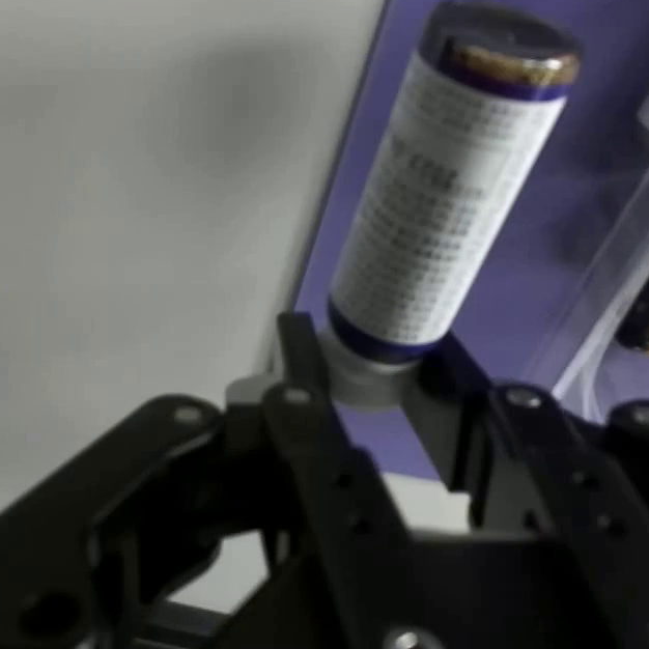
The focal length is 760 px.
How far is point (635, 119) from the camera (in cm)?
18.3
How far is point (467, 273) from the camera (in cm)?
13.8
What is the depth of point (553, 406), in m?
0.126
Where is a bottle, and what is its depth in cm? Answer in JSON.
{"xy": [449, 198], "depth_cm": 12.6}
